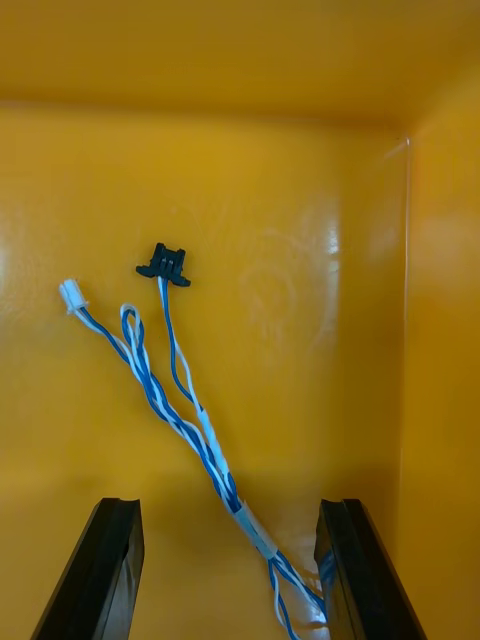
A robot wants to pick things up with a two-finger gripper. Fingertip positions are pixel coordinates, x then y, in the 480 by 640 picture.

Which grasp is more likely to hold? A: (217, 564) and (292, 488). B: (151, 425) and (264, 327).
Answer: A

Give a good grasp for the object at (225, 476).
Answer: [[159, 509], [283, 440]]

